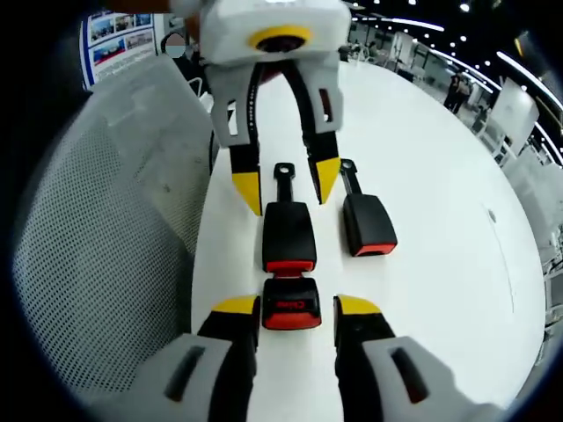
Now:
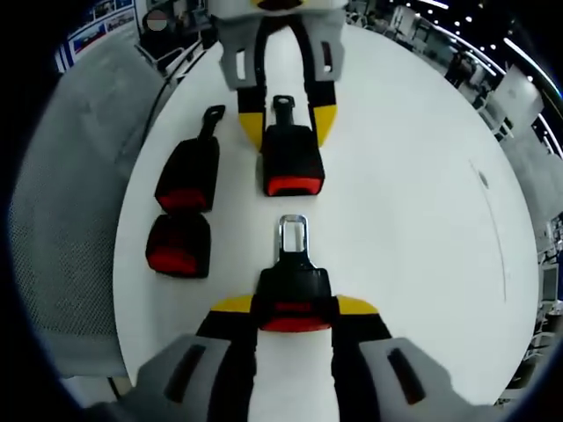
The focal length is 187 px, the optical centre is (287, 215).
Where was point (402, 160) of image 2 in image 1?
[434, 214]
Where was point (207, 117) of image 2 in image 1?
[279, 174]
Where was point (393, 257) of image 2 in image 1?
[434, 292]
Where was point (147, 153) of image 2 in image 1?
[216, 204]
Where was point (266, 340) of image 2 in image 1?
hidden
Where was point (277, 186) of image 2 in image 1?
[365, 250]
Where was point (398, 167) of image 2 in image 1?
[432, 221]
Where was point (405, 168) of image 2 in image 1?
[436, 221]
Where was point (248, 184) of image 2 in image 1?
[335, 246]
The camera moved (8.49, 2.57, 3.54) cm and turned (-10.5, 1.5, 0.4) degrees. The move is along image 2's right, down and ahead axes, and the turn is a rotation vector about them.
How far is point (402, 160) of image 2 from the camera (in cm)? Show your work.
Same point in image 1: (434, 214)
Lens distortion: too large to triangulate
Depth by eye ~ 20.4 cm
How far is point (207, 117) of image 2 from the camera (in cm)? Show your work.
Same point in image 1: (279, 174)
Lens distortion: too large to triangulate
Depth by eye ~ 19.7 cm
